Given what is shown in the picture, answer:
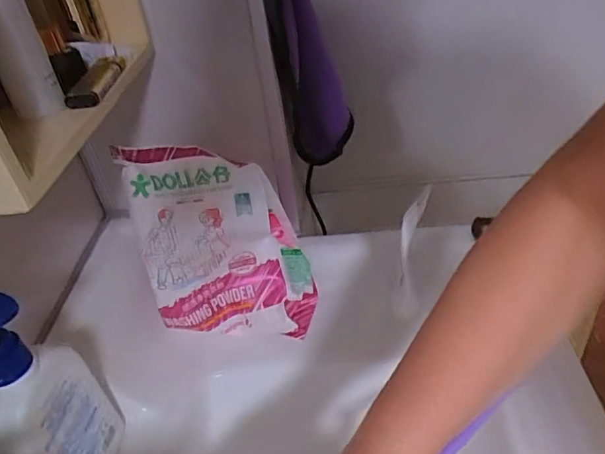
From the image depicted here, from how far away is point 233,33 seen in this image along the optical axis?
1.614 feet

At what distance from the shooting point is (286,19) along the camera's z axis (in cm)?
55.2

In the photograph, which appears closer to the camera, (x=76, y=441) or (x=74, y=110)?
(x=74, y=110)

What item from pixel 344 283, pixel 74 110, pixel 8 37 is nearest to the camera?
pixel 8 37

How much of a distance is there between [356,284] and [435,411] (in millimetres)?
284

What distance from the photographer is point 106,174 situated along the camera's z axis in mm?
559

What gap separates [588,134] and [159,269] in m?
0.354

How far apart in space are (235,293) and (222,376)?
0.082 metres

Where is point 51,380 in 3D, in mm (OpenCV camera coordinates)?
(-175, 107, 351)

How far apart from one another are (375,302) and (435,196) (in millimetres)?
374

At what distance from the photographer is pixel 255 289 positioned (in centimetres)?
51.0

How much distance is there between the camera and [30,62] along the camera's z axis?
0.318 metres

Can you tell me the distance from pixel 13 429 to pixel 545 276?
0.342 m

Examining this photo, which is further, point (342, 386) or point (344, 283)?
point (344, 283)

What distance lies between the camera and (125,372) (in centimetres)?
47.8

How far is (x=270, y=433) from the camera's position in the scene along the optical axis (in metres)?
0.494

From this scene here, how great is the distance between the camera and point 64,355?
369 millimetres

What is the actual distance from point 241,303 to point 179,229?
0.366 ft

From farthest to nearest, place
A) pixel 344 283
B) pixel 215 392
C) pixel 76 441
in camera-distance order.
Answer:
pixel 344 283
pixel 215 392
pixel 76 441

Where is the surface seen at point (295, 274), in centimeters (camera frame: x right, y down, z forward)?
(-0.7, 4.8, 50.0)

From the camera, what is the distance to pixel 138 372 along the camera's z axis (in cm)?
48.4

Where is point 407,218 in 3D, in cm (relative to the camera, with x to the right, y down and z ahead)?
(9.0, -0.8, 42.7)

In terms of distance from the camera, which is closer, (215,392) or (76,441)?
(76,441)
